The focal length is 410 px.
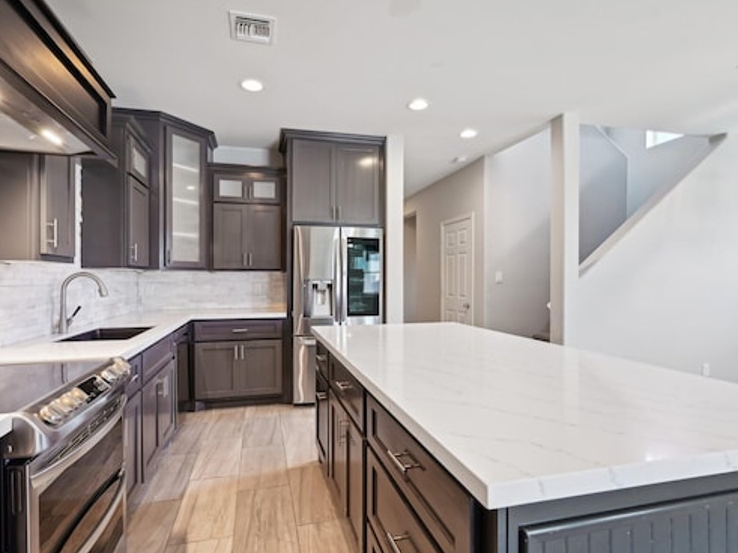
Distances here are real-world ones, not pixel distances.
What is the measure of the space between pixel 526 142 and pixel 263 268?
3552mm

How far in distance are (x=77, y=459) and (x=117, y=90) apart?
2.81 meters

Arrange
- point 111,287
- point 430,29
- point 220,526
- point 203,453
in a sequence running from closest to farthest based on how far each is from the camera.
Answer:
point 220,526 → point 430,29 → point 203,453 → point 111,287

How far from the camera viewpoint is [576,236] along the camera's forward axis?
383cm

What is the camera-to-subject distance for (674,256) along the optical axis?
431 centimetres

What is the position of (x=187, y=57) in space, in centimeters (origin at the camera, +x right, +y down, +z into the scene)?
(-116, -138, 260)

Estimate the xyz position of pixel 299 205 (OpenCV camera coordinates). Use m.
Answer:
(-0.68, -0.68, 3.96)

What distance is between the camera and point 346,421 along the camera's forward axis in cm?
176

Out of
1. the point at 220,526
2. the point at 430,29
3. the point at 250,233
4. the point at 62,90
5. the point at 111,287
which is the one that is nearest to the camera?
the point at 62,90

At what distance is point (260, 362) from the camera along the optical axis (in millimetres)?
3808

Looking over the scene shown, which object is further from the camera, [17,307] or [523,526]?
[17,307]

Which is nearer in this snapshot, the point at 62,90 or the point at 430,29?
the point at 62,90

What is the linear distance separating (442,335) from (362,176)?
2340mm

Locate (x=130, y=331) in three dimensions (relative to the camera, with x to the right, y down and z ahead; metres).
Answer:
(-1.58, 0.36, 2.64)

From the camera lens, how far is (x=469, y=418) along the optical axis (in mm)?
958

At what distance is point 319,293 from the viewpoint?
3902 millimetres

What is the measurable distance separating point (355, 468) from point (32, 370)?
1274 mm

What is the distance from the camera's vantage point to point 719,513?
829 mm

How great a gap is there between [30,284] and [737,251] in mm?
6170

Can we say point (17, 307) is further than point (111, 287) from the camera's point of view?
No

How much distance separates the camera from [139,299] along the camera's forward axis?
396 centimetres

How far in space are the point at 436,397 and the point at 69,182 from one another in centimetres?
214

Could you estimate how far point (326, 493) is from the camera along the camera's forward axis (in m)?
2.29
